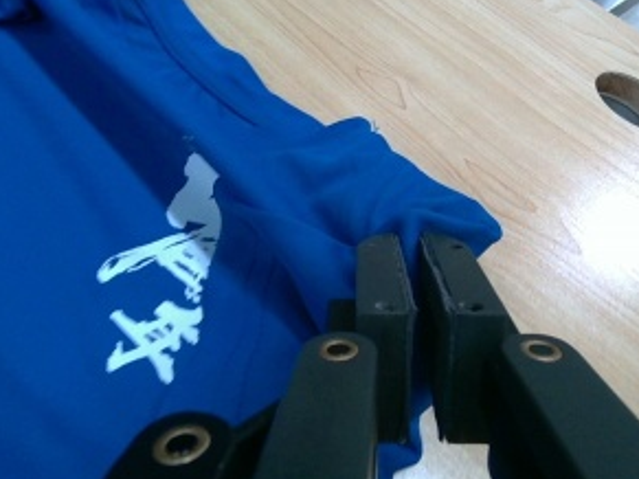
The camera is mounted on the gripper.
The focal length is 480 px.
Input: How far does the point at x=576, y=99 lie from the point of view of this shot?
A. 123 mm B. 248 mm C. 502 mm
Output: B
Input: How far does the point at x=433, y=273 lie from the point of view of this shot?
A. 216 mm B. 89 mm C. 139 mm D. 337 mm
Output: B
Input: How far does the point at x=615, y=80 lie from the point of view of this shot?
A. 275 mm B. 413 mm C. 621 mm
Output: A
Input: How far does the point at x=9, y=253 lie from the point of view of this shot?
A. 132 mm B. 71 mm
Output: A
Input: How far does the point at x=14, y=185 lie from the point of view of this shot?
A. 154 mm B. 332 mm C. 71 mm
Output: A
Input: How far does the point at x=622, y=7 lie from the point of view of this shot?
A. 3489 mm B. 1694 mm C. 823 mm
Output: B
